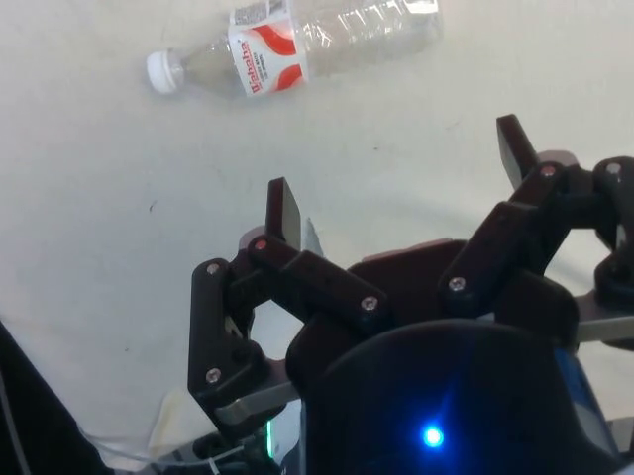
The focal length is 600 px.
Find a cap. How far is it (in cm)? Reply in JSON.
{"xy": [163, 81], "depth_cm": 47.3}
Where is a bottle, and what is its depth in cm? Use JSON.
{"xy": [278, 45], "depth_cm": 44.0}
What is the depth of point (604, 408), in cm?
81.2
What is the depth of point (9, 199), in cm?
58.6
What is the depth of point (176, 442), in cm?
81.8
